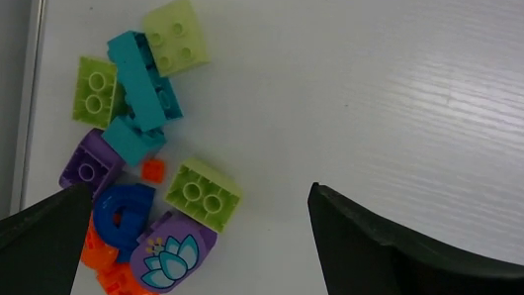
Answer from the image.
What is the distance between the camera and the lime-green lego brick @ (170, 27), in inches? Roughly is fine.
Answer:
10 inches
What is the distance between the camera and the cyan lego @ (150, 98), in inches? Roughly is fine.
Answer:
10 inches
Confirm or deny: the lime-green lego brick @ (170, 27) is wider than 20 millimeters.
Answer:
yes
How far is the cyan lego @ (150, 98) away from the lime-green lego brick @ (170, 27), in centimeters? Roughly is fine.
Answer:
5 centimeters
